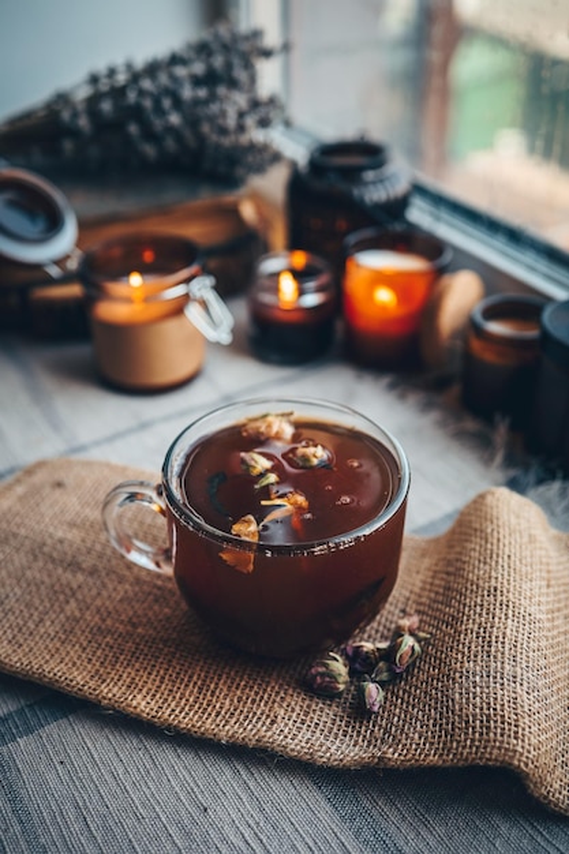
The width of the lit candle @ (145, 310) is 82 mm.
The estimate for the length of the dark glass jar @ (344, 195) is 95 mm.
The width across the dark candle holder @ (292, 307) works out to 58 mm.
